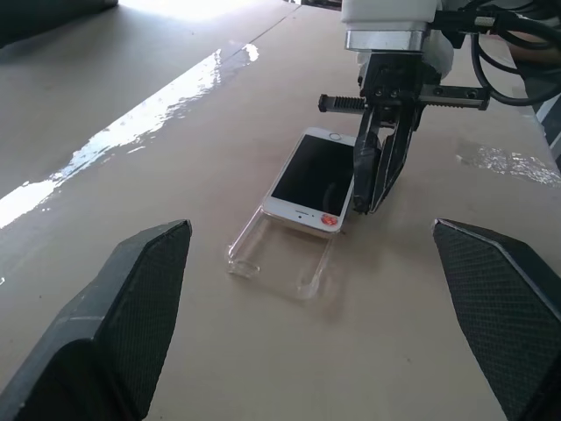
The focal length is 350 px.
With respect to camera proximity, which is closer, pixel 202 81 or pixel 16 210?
pixel 16 210

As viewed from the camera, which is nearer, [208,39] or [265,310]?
[265,310]

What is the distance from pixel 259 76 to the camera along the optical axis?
0.388m

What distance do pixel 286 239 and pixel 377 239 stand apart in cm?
6.1

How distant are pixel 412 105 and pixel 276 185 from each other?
0.101 meters

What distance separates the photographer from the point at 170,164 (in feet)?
0.875

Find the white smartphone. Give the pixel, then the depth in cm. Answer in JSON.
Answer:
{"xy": [313, 180], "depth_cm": 24.8}

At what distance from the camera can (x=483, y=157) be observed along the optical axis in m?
0.308

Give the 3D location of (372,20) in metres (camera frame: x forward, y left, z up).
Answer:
(0.173, -0.047, 0.096)

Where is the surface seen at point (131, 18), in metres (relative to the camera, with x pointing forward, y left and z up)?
(0.485, 0.210, 0.273)

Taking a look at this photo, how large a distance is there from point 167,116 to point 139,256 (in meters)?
0.271

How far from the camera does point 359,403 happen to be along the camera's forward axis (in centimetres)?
15.7

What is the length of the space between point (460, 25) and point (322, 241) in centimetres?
14.6

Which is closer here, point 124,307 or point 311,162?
point 124,307

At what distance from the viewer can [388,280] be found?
0.684 feet

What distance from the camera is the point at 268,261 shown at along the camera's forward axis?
217 mm

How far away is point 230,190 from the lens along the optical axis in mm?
257

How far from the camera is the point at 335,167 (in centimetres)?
25.7

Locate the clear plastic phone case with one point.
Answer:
(282, 257)
